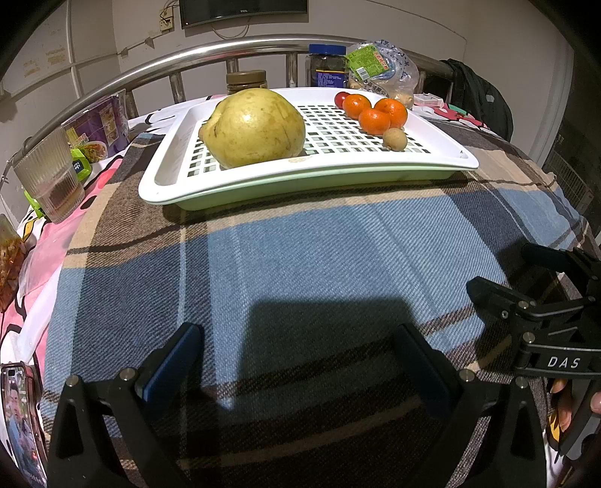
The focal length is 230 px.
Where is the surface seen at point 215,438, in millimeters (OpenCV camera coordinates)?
(-37, 82, 77)

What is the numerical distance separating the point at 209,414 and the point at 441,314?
13.6 centimetres

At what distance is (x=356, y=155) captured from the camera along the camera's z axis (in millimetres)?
145

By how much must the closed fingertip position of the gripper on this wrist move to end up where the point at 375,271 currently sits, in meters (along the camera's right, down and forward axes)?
(0.048, -0.027, 0.003)

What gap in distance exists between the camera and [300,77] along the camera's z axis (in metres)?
0.452

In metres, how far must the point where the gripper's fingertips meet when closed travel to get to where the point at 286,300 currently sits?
0.016

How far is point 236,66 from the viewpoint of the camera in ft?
1.295

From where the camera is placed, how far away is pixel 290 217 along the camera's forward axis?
16.0cm

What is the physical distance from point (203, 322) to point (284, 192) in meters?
0.106

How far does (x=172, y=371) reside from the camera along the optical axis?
0.075 m

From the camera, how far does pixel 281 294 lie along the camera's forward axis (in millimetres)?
124

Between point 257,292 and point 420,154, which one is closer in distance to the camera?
point 257,292

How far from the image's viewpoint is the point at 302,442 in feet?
0.255

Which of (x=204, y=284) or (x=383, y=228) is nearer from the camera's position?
(x=204, y=284)

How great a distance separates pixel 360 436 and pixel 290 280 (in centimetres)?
9.1

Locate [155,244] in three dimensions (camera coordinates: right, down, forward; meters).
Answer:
(-0.103, -0.010, 0.145)

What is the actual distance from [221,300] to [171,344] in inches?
1.64

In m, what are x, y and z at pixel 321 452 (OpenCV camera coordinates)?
(0.011, 0.085, 0.075)

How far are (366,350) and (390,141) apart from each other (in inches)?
7.80

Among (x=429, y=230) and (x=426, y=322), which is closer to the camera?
(x=426, y=322)

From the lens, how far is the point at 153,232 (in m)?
0.153

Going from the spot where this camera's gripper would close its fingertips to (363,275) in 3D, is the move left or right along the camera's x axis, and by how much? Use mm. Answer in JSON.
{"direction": "right", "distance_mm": 39}

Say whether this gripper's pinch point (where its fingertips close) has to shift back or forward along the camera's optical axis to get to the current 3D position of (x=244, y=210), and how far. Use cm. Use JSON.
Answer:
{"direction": "forward", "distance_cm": 3.4}

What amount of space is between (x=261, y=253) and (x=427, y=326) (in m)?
0.108

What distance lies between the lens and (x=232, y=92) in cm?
31.1
